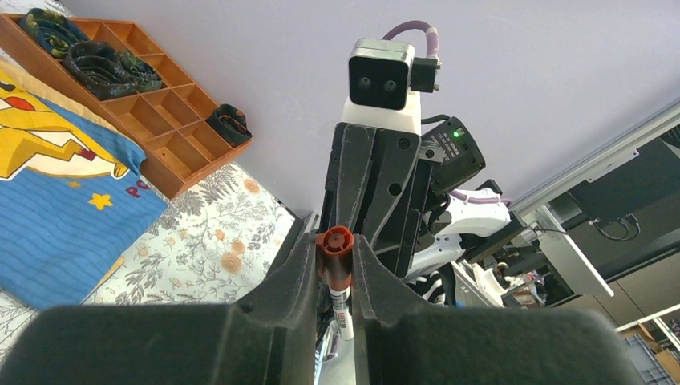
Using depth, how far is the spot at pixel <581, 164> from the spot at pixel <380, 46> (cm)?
67.3
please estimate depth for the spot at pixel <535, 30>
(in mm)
625
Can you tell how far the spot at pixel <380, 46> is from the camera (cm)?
23.4
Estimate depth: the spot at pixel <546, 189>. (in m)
0.740
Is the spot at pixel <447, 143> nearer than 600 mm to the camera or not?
Yes.
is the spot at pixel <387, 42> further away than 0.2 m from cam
Yes.
